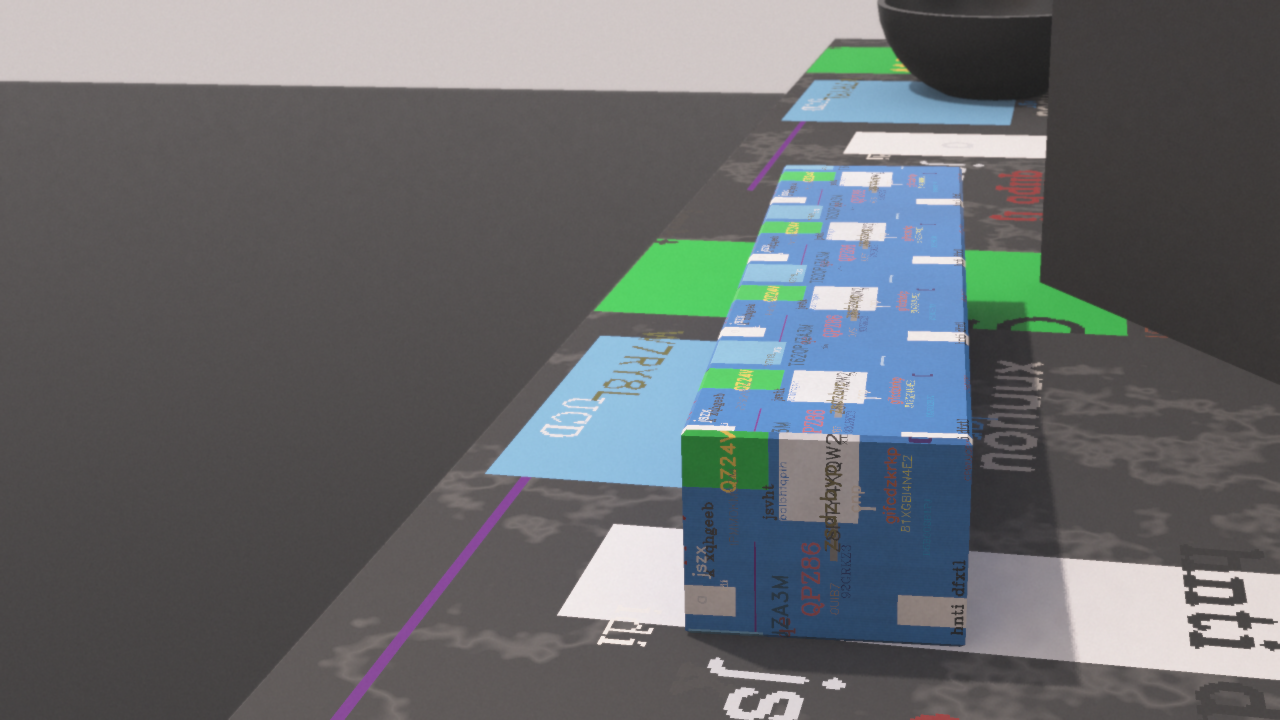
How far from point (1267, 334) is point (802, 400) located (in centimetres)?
15.6

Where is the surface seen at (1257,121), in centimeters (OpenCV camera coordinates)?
(13.6, -5.3, 38.5)

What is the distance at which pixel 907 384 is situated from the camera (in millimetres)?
293

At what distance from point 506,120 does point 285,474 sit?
2.573 meters

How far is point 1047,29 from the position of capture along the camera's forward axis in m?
0.681

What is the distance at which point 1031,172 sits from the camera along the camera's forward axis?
1.947ft

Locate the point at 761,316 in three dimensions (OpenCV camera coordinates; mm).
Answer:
(23, -8, 331)

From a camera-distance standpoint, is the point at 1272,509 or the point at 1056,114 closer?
the point at 1272,509

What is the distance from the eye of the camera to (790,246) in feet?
1.238

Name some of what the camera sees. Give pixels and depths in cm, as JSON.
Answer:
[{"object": "bowl", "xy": [973, 45], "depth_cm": 68.7}]

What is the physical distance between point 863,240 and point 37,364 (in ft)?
9.281

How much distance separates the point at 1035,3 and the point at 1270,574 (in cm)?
50.2

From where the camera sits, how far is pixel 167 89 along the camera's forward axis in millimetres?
5566

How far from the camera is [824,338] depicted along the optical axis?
1.041 ft

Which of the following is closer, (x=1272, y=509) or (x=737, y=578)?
(x=737, y=578)

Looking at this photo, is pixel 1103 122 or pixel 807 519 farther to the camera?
pixel 1103 122

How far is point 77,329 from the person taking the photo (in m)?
3.178

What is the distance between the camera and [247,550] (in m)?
2.255
